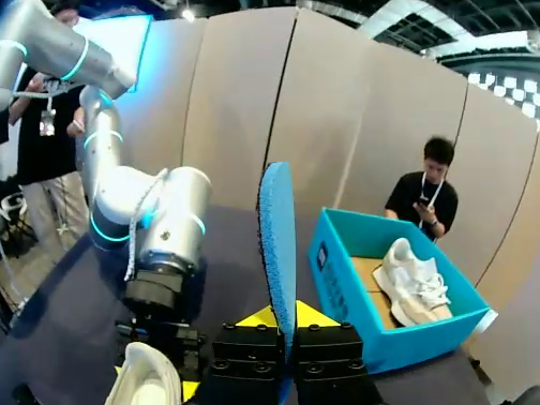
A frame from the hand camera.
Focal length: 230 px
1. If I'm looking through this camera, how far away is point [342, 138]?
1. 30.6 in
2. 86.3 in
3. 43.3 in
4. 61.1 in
4
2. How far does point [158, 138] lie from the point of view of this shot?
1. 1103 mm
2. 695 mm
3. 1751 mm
3
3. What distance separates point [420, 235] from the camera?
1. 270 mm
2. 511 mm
2
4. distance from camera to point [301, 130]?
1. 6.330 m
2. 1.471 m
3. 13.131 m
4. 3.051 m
2
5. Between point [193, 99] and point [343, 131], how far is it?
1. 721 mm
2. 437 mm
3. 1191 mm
3
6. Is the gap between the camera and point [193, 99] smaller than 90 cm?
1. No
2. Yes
1
